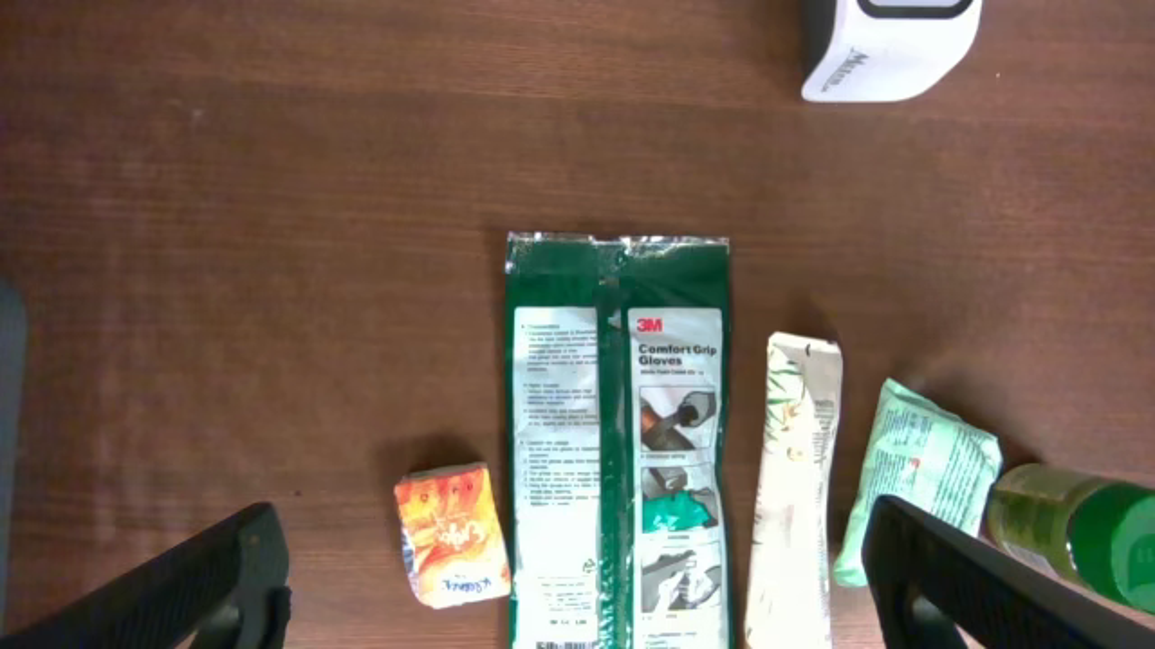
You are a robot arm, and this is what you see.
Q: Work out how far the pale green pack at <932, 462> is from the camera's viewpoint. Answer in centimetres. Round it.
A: Maybe 35 centimetres.
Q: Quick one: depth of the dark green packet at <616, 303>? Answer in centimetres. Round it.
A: 36 centimetres or so.
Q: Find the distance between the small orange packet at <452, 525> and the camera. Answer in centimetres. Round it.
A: The depth is 33 centimetres.
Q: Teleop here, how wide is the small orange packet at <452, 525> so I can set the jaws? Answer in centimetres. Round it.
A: It measures about 5 centimetres.
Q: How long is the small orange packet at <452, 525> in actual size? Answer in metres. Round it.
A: 0.08 metres or so.
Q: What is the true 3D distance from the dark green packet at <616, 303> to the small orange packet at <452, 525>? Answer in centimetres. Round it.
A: Close to 16 centimetres.
